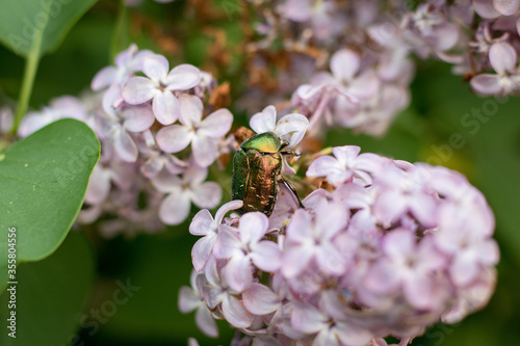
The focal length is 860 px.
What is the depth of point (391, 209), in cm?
14.5
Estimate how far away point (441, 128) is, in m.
0.250
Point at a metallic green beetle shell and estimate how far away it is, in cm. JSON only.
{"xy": [257, 173], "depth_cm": 16.8}
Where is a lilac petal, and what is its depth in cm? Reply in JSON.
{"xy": [98, 185], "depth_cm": 19.7}
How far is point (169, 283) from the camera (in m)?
0.234
